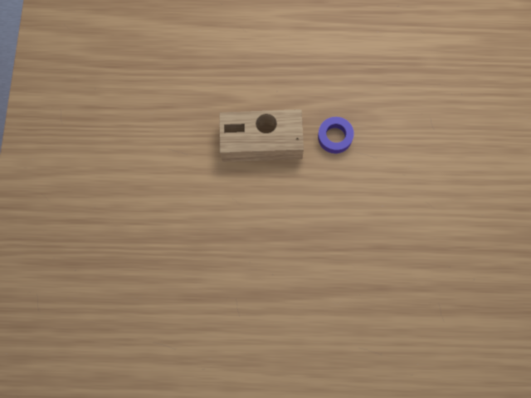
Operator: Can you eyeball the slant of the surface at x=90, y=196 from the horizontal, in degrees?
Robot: 0 deg
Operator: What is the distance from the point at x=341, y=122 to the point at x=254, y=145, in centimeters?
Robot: 14.7cm
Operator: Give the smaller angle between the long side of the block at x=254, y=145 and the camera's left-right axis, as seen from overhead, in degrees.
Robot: 2 deg
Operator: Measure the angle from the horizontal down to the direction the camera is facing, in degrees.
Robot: 75 deg
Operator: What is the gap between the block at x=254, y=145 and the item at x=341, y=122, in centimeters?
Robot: 2.6cm
